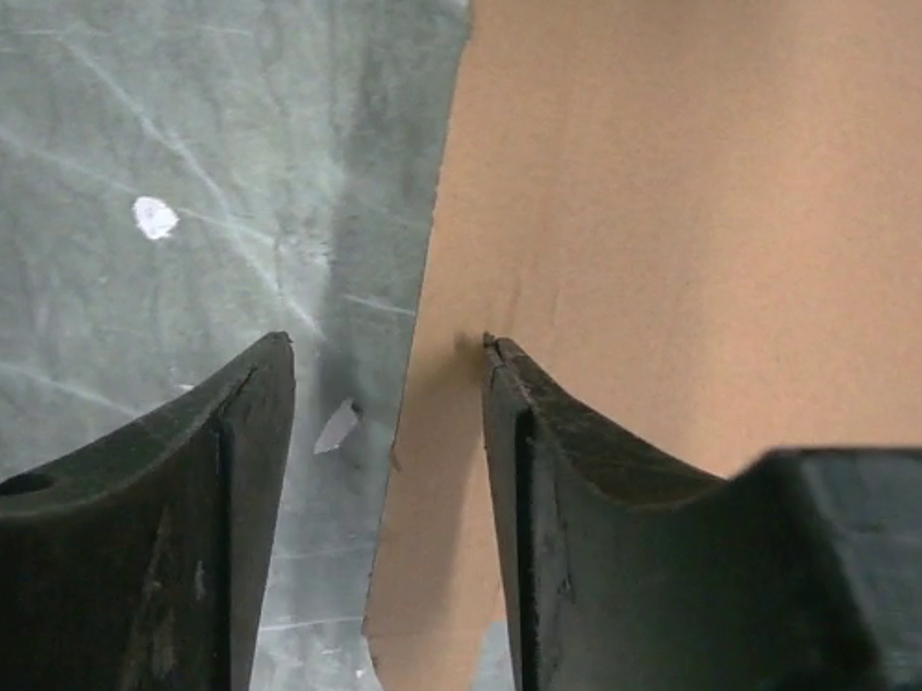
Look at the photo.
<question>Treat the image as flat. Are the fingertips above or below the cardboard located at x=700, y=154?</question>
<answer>below</answer>
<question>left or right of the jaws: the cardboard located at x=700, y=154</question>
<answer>right</answer>
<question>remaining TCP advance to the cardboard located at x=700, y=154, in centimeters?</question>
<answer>4.0 centimeters</answer>
